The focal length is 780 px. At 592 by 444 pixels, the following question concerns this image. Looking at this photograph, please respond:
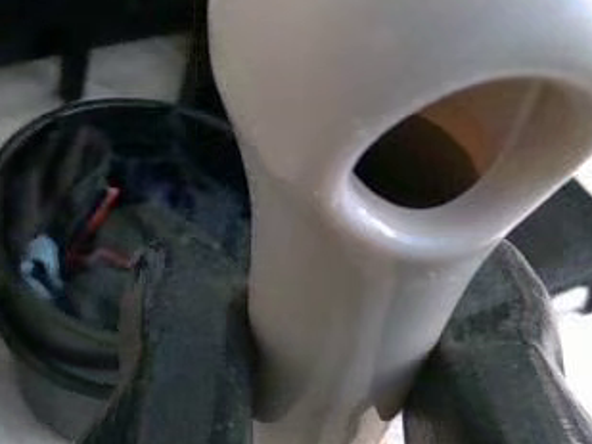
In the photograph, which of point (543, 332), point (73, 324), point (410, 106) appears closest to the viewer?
point (410, 106)

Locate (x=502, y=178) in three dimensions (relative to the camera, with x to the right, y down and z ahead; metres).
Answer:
(0.017, -0.003, 0.064)

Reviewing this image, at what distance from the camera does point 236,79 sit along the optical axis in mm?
61

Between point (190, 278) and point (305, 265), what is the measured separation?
0.02 metres

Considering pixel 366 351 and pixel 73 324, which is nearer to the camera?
pixel 366 351

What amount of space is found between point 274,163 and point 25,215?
0.59m

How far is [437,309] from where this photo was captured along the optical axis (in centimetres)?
7.3

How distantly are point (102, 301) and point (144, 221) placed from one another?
0.08 metres

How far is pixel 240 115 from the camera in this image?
6.1 cm

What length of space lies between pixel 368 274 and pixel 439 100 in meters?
0.01

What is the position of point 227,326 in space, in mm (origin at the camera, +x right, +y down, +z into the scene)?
(-7, 11, 79)

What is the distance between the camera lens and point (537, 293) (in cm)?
8.8

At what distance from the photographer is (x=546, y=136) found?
0.06m

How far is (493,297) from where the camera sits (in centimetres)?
8.5

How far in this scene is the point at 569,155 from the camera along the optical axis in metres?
0.06

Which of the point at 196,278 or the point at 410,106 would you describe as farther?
the point at 196,278

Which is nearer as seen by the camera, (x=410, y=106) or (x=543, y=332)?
(x=410, y=106)

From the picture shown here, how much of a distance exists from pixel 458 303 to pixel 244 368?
0.97 inches

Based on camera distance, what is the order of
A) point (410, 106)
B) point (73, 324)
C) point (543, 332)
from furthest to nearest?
point (73, 324), point (543, 332), point (410, 106)

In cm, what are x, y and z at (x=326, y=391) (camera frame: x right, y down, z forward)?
(0.3, 1.8, 8.2)

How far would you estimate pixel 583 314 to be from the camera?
1148 millimetres

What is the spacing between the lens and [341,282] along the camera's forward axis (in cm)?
6.7
